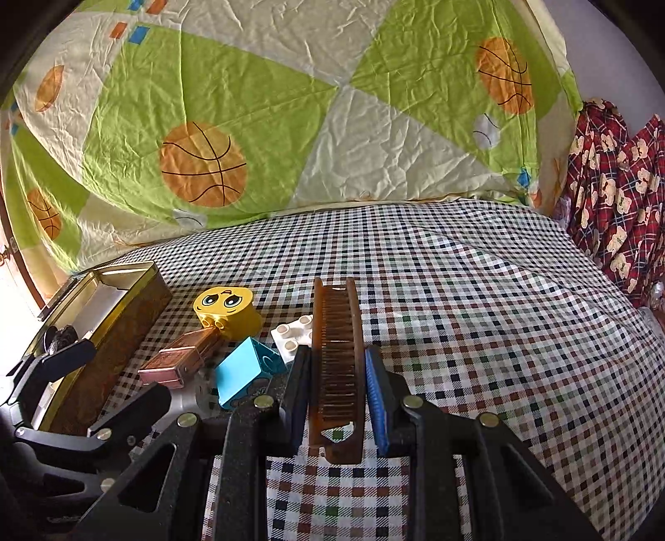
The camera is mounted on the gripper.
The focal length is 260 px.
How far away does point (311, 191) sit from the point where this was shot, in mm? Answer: It's about 393 mm away.
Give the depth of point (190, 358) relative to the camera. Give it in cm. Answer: About 15.2 cm from the camera.
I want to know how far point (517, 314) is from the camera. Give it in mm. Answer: Depth: 193 mm.
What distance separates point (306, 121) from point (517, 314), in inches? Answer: Best guess: 14.4 in.
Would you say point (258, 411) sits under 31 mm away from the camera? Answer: no
